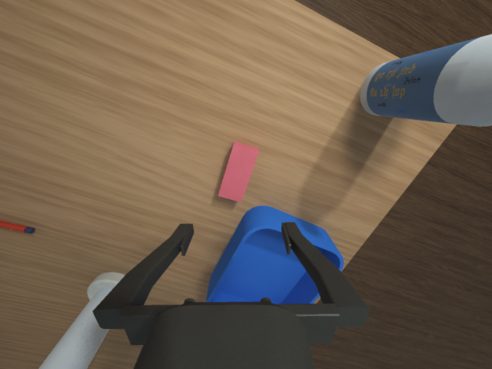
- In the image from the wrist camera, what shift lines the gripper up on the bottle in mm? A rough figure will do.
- 163 mm right, then 114 mm up
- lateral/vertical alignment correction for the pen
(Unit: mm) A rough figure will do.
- 374 mm left, then 93 mm down
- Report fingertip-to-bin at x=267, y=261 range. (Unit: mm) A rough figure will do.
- About 236 mm
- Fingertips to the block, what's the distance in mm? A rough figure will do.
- About 122 mm
